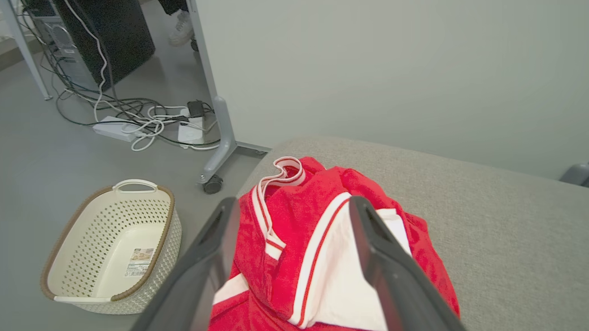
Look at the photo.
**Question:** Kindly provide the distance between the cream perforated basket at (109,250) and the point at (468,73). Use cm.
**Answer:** 91.1 centimetres

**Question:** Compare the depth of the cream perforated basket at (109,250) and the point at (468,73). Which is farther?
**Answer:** the cream perforated basket at (109,250)

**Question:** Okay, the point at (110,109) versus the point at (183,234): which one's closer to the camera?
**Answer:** the point at (183,234)

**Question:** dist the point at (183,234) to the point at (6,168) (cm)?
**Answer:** 76.5 centimetres

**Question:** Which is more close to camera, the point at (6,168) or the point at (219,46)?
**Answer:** the point at (219,46)

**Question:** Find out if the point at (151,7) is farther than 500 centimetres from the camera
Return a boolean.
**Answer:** false

